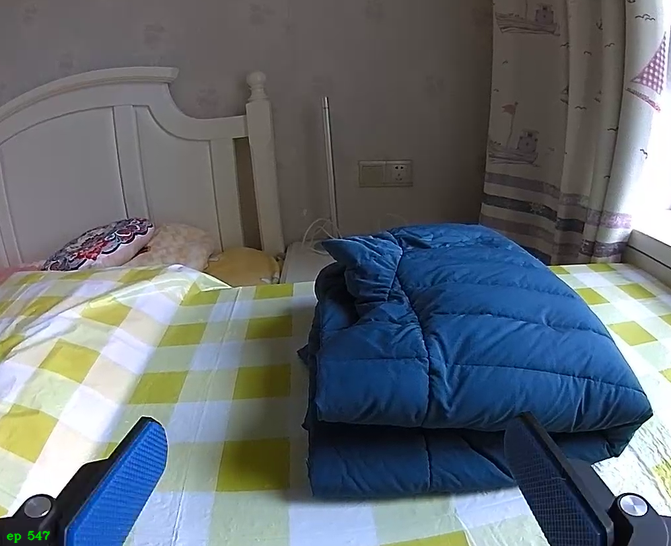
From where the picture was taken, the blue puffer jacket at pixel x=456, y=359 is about 23.8 cm away.
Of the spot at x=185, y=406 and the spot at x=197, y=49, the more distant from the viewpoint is the spot at x=197, y=49.
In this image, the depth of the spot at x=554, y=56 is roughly 83.0 cm.
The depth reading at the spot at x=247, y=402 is 35.6 cm.
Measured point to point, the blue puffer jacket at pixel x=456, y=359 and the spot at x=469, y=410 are 3.3 cm apart.
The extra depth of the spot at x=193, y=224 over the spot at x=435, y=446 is 98.7 cm.
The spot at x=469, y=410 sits 22.2 cm from the camera.
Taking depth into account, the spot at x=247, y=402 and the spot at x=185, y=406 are 6.0 cm apart.
